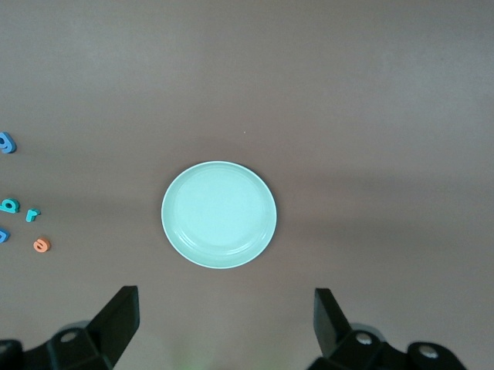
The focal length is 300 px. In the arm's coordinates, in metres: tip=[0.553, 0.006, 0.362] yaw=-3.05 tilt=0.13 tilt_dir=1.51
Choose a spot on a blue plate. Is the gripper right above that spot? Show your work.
Blue plate: at (218, 208)
Going straight down, the gripper lands at: (244, 171)
Gap right in the picture: about -0.047 m
Gap up in the picture: about -0.070 m
Picture right, in the arm's axes = (cos(yaw), sin(yaw)) = (cos(-3.05), sin(-3.05)) = (-0.996, -0.091)
Picture up, in the arm's axes = (-sin(yaw), cos(yaw)) = (0.091, -0.996)
Move = gap right * picture right + gap up * picture up = -0.047 * (-0.996, -0.091) + (-0.070) * (0.091, -0.996) = (0.040, 0.074) m
New position = tip + move = (0.553, 0.006) + (0.040, 0.074) = (0.593, 0.080) m
Distance to move = sqrt(0.040^2 + 0.074^2) = 0.084 m
Lined up (within 0.02 m)? 0.084 >= 0.02, so no
